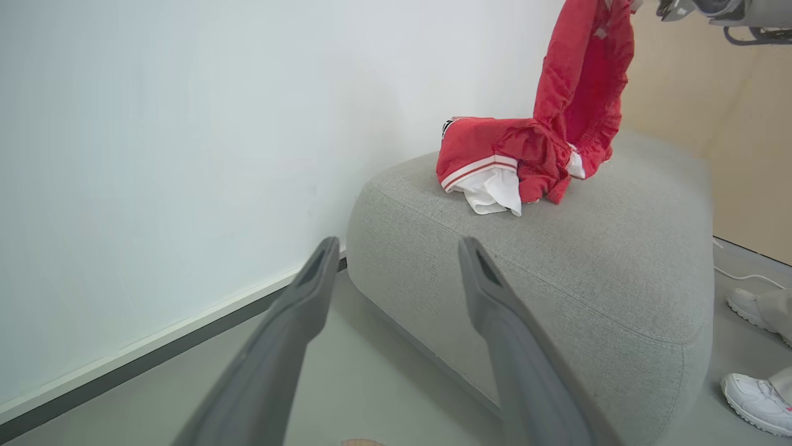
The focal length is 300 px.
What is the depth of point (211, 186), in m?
0.47
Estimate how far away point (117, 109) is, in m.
0.35
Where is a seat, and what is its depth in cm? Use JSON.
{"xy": [588, 261], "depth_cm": 37.1}
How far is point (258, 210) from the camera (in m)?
0.55
